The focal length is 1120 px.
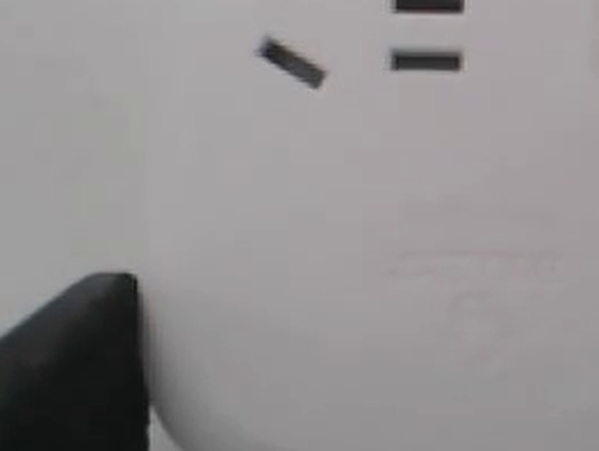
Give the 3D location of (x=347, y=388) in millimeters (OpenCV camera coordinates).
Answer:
(5, 16, 113)

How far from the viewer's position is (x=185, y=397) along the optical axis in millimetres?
117

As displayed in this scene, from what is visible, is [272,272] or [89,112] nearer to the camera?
[272,272]

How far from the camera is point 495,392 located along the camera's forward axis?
11.0 centimetres

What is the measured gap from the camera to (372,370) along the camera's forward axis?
0.11 meters

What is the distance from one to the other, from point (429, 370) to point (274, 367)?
1.5cm

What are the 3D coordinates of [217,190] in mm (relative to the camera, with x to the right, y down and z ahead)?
(-8, -4, 117)

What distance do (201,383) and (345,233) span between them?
20 millimetres

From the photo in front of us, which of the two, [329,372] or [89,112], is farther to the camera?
[89,112]

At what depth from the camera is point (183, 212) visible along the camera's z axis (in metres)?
0.12

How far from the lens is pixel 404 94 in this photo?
113 mm

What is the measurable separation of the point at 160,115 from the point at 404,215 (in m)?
0.03

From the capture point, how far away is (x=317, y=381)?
113 millimetres

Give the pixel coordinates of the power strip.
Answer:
[472,174]

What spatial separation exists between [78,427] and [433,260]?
0.04 meters

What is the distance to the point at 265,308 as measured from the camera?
11.5 centimetres

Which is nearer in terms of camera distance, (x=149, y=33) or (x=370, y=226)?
(x=370, y=226)

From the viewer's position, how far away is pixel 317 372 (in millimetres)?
113
